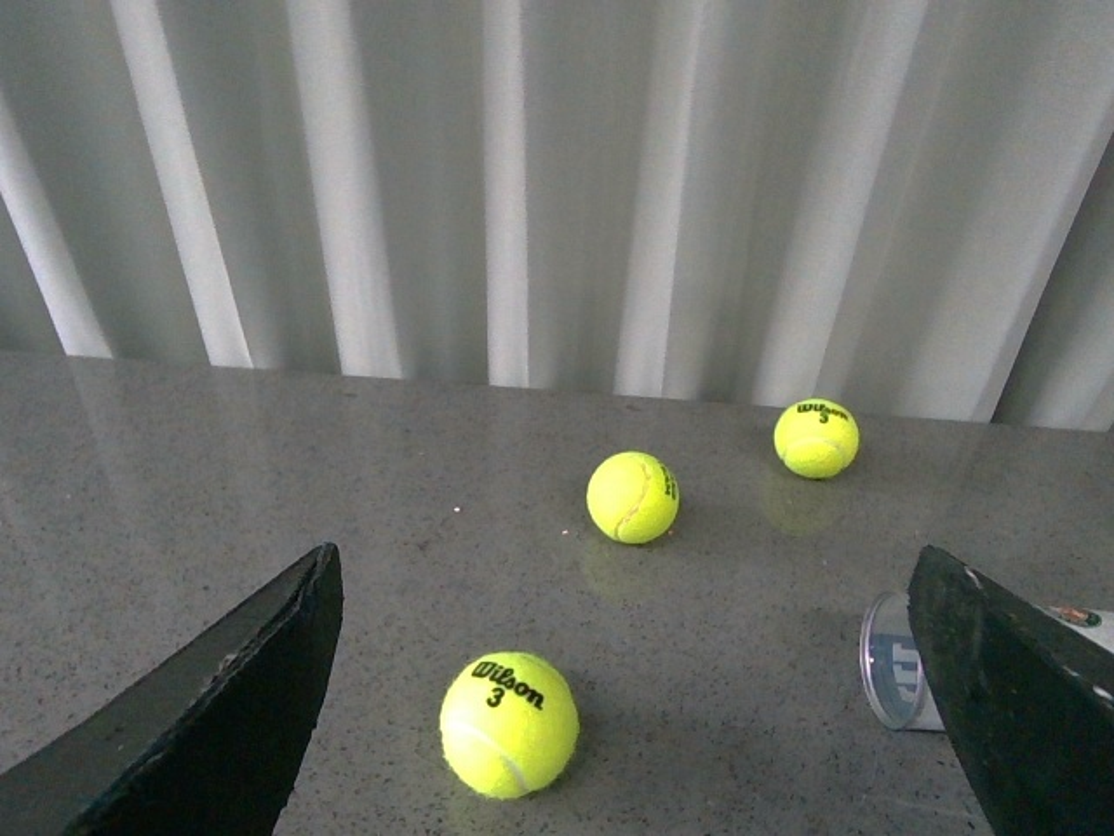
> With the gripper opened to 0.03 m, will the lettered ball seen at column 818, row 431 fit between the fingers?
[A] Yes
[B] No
B
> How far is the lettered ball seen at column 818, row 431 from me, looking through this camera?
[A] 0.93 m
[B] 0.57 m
B
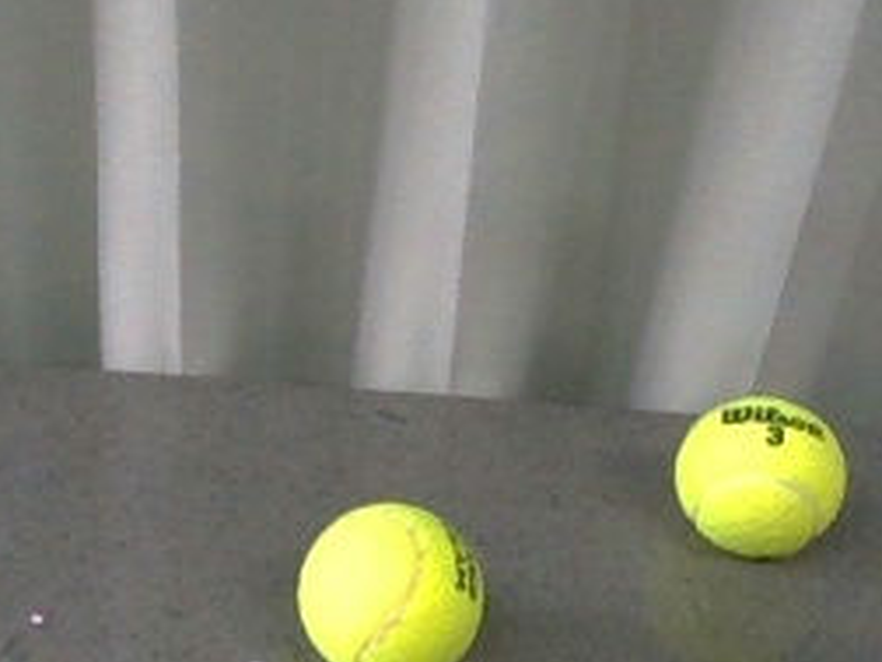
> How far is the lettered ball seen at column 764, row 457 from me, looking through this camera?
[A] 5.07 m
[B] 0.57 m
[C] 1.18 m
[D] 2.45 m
B
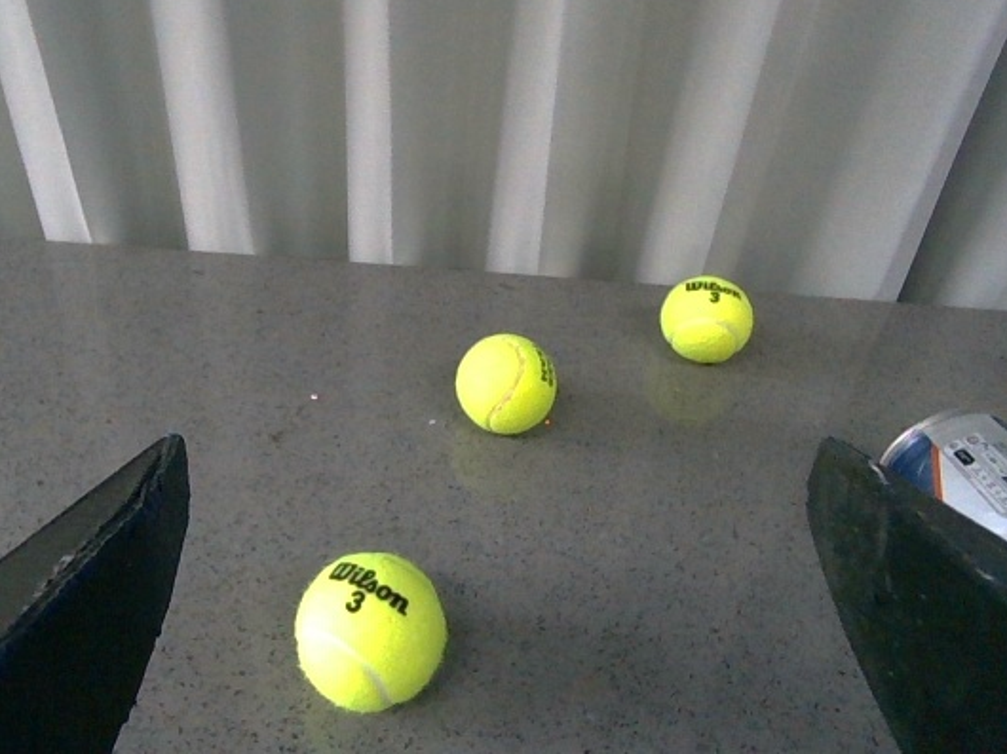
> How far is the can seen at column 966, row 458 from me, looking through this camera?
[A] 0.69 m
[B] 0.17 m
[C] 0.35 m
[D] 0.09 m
C
